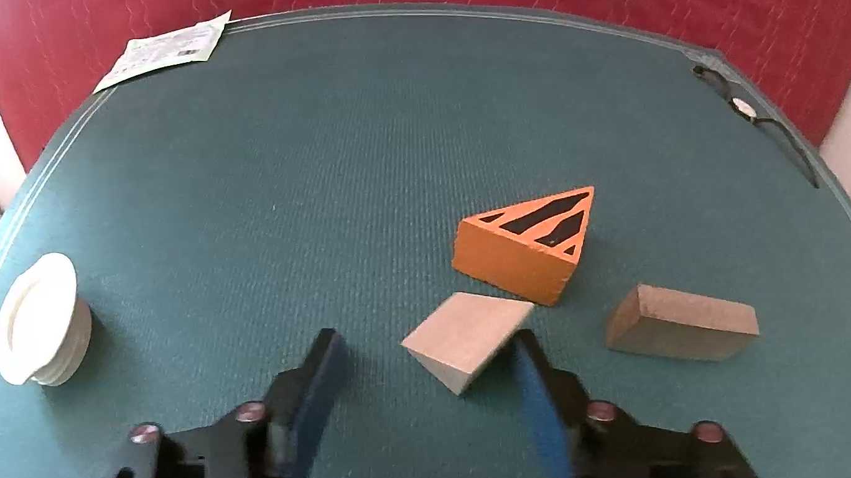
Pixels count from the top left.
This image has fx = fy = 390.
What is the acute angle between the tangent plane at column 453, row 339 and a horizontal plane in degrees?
30
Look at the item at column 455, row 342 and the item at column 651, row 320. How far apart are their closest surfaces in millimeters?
32
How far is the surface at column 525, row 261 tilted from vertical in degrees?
0
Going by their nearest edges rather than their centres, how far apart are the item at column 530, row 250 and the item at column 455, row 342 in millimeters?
11
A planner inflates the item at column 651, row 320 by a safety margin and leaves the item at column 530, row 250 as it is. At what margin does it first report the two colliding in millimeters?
20
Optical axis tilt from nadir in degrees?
38
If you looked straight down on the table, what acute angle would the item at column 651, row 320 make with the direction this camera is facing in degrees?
80
